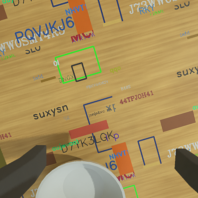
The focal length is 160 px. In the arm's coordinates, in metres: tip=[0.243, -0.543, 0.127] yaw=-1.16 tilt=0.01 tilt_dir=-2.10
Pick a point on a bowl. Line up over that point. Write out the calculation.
Bowl: at (80, 181)
Spot straight below the gripper: (106, 125)
Offset right in the image ≈ -0.035 m
Offset up in the image ≈ -0.084 m
Image right, in the arm's axes = (cos(yaw), sin(yaw)) = (cos(-1.16), sin(-1.16)) = (0.399, -0.917)
Image up, in the arm's axes = (-sin(yaw), cos(yaw)) = (0.917, 0.399)
Move = offset right · image right + offset up · image up = -0.035 · (0.399, -0.917) + (-0.084) · (0.917, 0.399) = (-0.091, -0.001) m
New position = tip + move = (0.243, -0.543) + (-0.091, -0.001) = (0.152, -0.544) m
Length of the move = √((-0.091)² + (-0.001)²) = 0.091 m
Lined up already (within 0.02 m)? 0.091 ≥ 0.02, so no
